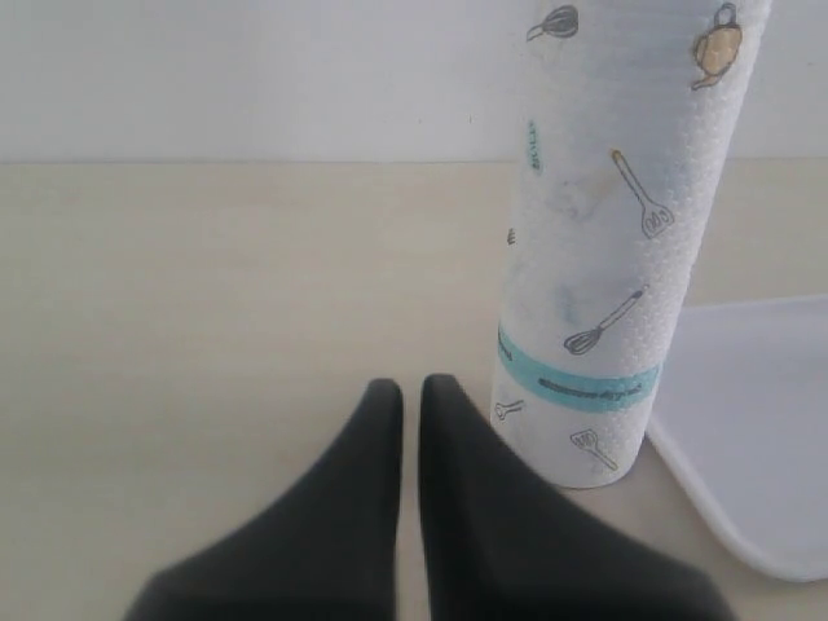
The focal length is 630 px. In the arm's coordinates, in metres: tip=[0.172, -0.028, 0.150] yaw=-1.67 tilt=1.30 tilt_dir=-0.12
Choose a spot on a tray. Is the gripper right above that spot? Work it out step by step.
Tray: pixel (763, 427)
Where the gripper would land: below the picture
Error right in the picture: about 0.206 m
Error up in the picture: about 0.167 m
Picture right, in the arm's axes = (cos(yaw), sin(yaw)) = (cos(-1.67), sin(-1.67)) = (-0.099, -0.995)
Picture up, in the arm's axes = (-sin(yaw), cos(yaw)) = (0.995, -0.099)
Move = error right * picture right + error up * picture up = 0.206 * (-0.099, -0.995) + 0.167 * (0.995, -0.099) = (0.146, -0.222) m
Target = tip + move = (0.172, -0.028) + (0.146, -0.222) = (0.318, -0.250) m
Distance to move = sqrt(0.146^2 + (-0.222)^2) = 0.266 m
Lined up (within 0.02 m)? 0.266 >= 0.02, so no
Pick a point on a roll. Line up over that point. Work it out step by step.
Roll: pixel (621, 246)
Where the gripper would land: below the picture
Error right in the picture: about 0.081 m
Error up in the picture: about 0.131 m
Picture right, in the arm's axes = (cos(yaw), sin(yaw)) = (cos(-1.67), sin(-1.67)) = (-0.099, -0.995)
Picture up, in the arm's axes = (-sin(yaw), cos(yaw)) = (0.995, -0.099)
Move = error right * picture right + error up * picture up = 0.081 * (-0.099, -0.995) + 0.131 * (0.995, -0.099) = (0.122, -0.094) m
Target = tip + move = (0.172, -0.028) + (0.122, -0.094) = (0.294, -0.122) m
Distance to move = sqrt(0.122^2 + (-0.094)^2) = 0.154 m
Lined up before moving (within 0.02 m)? 0.154 >= 0.02, so no
